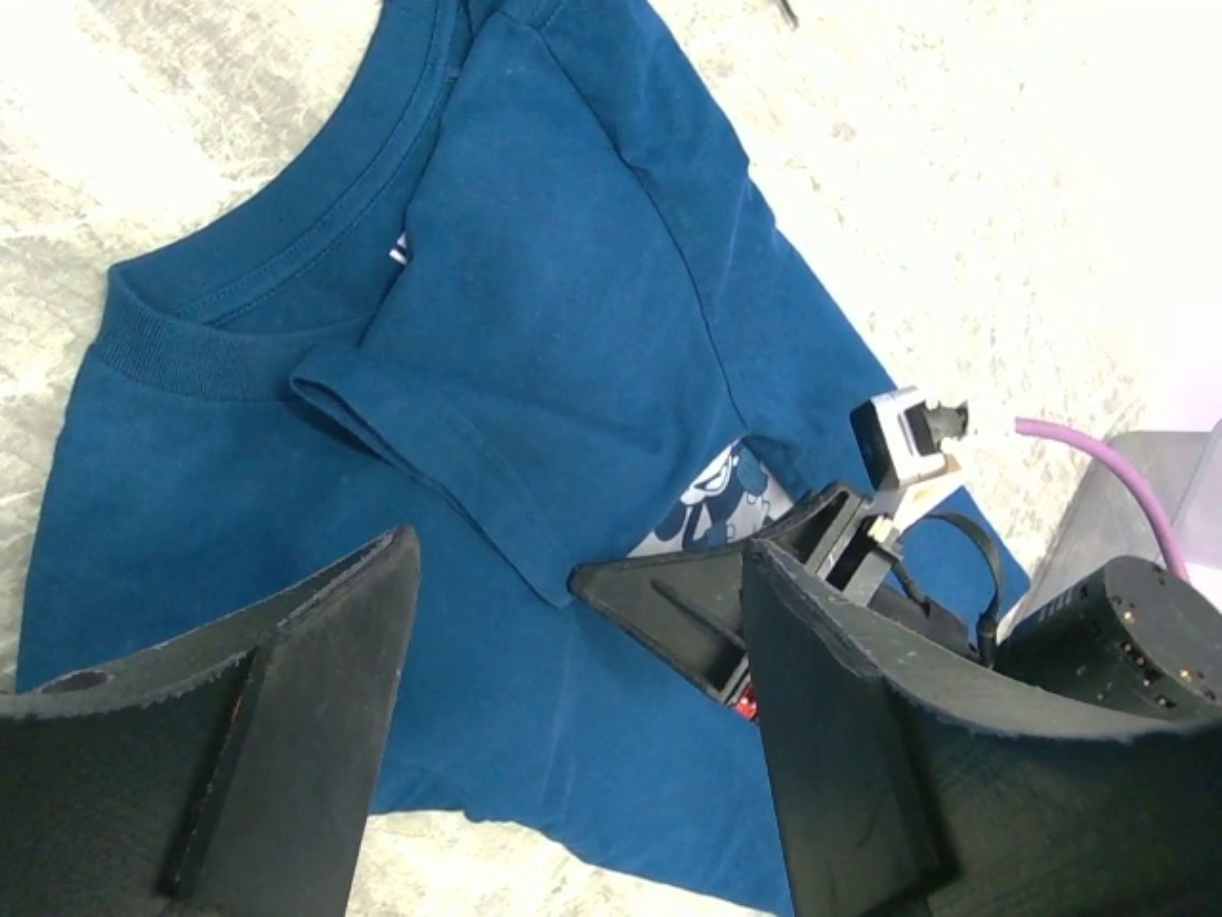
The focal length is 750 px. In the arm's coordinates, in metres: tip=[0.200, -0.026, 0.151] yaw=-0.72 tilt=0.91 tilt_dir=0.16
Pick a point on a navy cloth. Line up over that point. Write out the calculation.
Navy cloth: pixel (604, 316)
Spot straight below the gripper: (340, 444)
Offset right in the picture ≈ 0.110 m
Offset up in the picture ≈ 0.041 m
Picture right, in the arm's axes = (cos(yaw), sin(yaw)) = (cos(-0.72), sin(-0.72)) = (0.752, -0.659)
Picture up, in the arm's axes = (-sin(yaw), cos(yaw)) = (0.659, 0.752)
Move = offset right * picture right + offset up * picture up = 0.110 * (0.752, -0.659) + 0.041 * (0.659, 0.752) = (0.110, -0.042) m
Target = tip + move = (0.200, -0.026) + (0.110, -0.042) = (0.310, -0.068) m
Distance to move = sqrt(0.110^2 + (-0.042)^2) = 0.118 m
Lined up already (within 0.02 m)? 0.118 >= 0.02, so no
